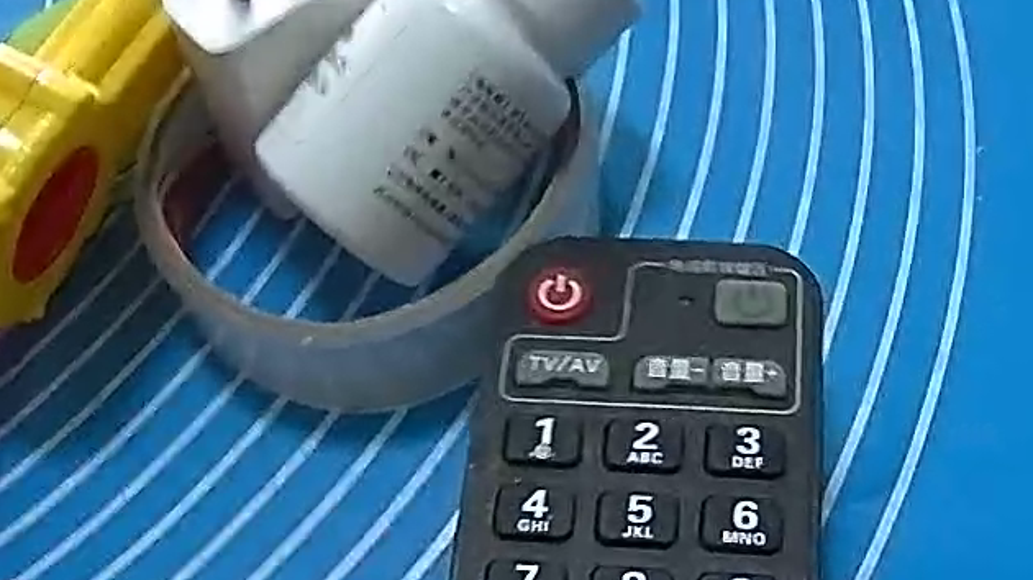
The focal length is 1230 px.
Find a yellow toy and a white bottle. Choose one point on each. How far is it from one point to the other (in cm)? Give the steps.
Yellow toy: at (2, 182), depth ≈ 16.8 cm
White bottle: at (430, 108), depth ≈ 18.1 cm
Offset across the image ≈ 6.6 cm
Depth offset = 18.1 − 16.8 = 1.3 cm
Distance = √(offset across the image² + depth offset²) = √(6.6² + 1.3²) = 6.7 cm
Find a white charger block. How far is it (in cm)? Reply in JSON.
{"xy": [248, 49], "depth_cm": 18.6}
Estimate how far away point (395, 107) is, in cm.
18.1
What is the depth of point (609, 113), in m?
0.23
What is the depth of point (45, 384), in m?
0.21
